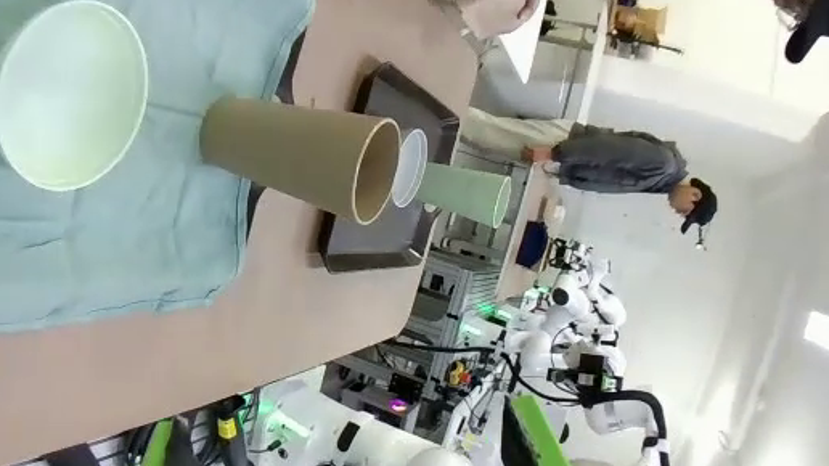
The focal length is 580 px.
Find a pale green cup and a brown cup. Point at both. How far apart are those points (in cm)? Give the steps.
Pale green cup: pixel (474, 195), depth: about 91.4 cm
Brown cup: pixel (331, 159), depth: about 43.2 cm
Gap across the image: about 17.2 cm
Depth gap = 91.4 - 43.2 = 48.2 cm
Total distance = sqrt(gap across the image^2 + depth gap^2) = sqrt(17.2^2 + 48.2^2) = 51.2 cm
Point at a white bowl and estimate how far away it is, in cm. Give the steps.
Position in the image: (416, 171)
Edge pixels: (403, 205), (418, 128)
Size in the image = sqrt((418 - 403)^2 + (205 - 128)^2) = 78 px
True size: about 11.4 cm
Depth = focal length * true size / size in the image = 580 * 11.4 / 78 = 84.8 cm
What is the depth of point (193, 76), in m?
0.457
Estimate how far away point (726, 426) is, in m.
4.073
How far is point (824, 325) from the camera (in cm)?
295.0
